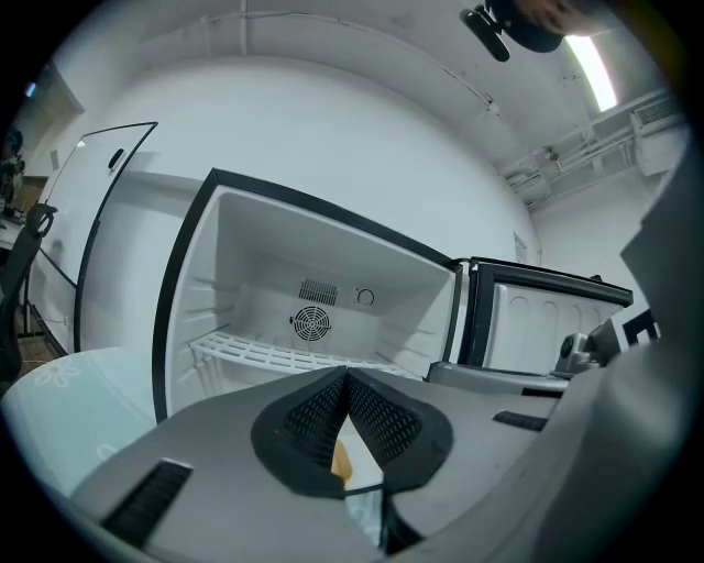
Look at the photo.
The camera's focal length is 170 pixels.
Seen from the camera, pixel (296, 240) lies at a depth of 0.252 metres.
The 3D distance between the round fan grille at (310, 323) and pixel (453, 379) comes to 0.321 metres.
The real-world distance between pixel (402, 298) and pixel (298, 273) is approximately 0.244 metres.
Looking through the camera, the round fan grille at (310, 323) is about 0.370 metres away.
